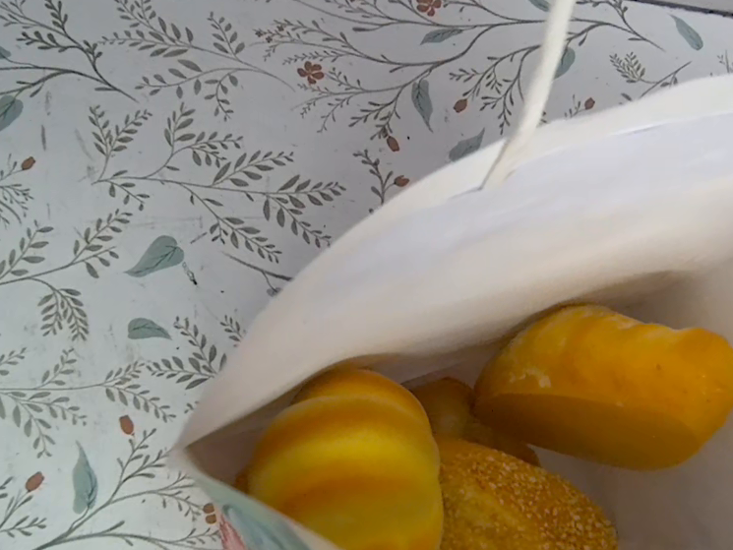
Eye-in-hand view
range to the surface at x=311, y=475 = 21.2 cm
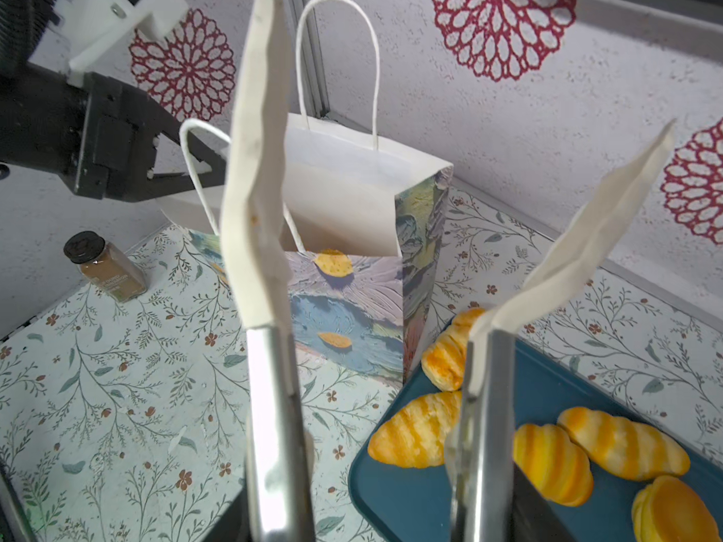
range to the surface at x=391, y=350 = 34.9 cm
